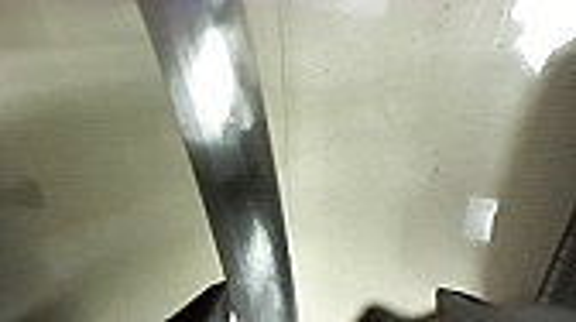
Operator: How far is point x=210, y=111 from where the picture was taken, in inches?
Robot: It's roughly 7.0 inches from the lens.
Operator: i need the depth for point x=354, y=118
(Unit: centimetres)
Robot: Its depth is about 73.1 centimetres.
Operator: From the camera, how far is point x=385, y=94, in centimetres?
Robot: Approximately 68.5 centimetres.
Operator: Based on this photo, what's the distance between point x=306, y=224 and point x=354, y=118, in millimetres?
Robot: About 332 millimetres.
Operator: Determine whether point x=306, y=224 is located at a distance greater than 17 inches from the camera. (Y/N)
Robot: Y
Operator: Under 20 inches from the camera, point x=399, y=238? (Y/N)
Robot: N
